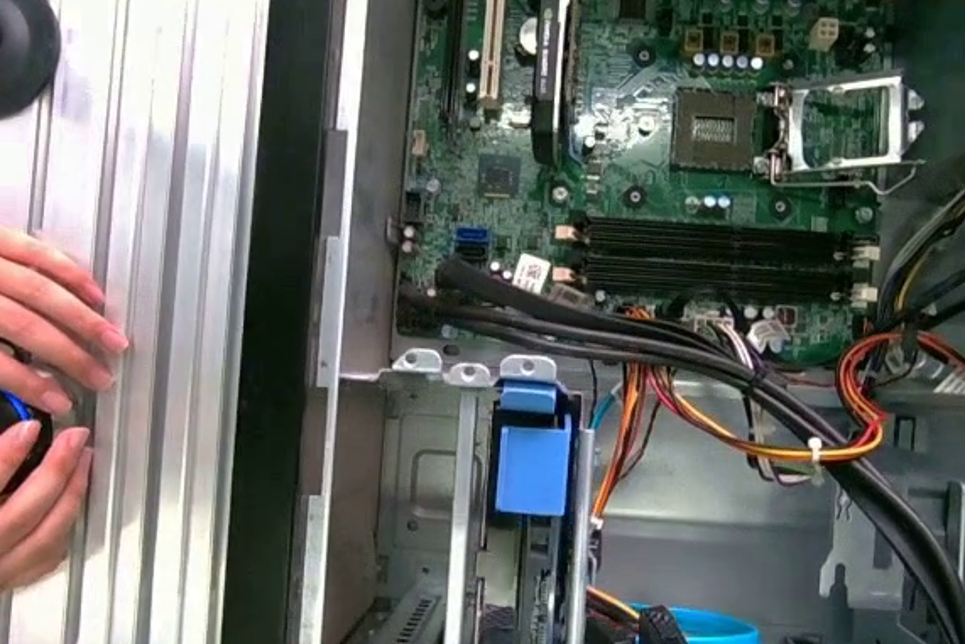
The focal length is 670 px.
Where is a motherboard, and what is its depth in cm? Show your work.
Position in the image: (599, 130)
Edge pixels: (409, 132), (844, 159)
Apparent span = √((844 - 409)² + (159 - 132)²) = 436 px
Physical span ≈ 22.2 cm
Depth = focal length · physical span / apparent span = 670 · 22.2 / 436 = 34.1 cm
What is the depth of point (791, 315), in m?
0.337
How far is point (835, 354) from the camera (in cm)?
34.2
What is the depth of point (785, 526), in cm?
35.9
